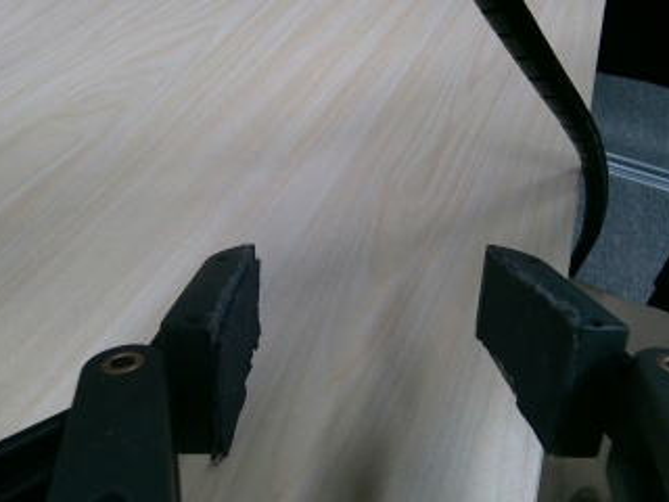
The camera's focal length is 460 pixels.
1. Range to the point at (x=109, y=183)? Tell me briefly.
Close to 20.3 cm.
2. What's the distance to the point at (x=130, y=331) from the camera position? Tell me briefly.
It's roughly 15.9 cm from the lens.
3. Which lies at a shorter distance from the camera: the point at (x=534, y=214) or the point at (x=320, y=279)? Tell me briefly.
The point at (x=320, y=279), by the look of it.
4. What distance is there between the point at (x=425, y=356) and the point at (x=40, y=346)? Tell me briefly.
Roughly 13.3 cm in a straight line.
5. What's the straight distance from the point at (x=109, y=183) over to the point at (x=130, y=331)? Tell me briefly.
I'd say 7.9 cm.
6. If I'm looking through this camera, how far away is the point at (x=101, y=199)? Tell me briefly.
Approximately 19.7 cm.
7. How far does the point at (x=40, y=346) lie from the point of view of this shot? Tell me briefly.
Approximately 15.4 cm.
